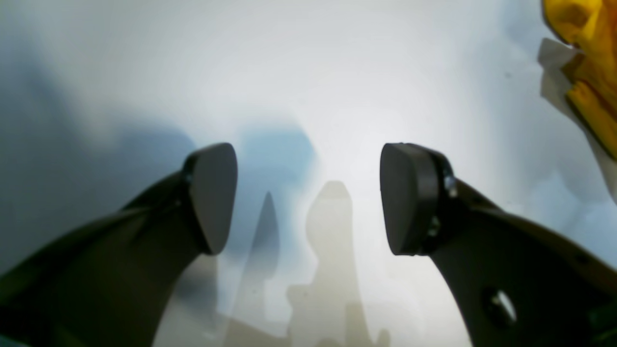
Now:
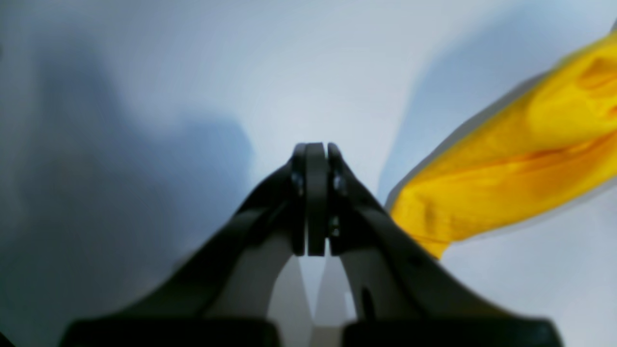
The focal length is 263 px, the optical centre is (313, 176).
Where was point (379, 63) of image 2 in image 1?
out of view
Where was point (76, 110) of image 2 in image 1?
out of view
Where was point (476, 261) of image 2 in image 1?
[291, 113]
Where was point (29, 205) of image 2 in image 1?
out of view
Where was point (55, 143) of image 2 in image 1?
out of view
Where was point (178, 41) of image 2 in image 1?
out of view
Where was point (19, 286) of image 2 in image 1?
out of view
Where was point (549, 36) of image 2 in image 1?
out of view
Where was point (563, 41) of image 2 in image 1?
out of view
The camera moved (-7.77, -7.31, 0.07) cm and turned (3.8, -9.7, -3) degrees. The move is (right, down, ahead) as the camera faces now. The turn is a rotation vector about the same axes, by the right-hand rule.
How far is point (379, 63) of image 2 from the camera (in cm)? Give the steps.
Match in image 1: out of view, so can't triangulate
Estimated depth ≈ 17.8 cm
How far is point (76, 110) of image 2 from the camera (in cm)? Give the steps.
Match in image 1: out of view, so can't triangulate
Estimated depth ≈ 21.6 cm
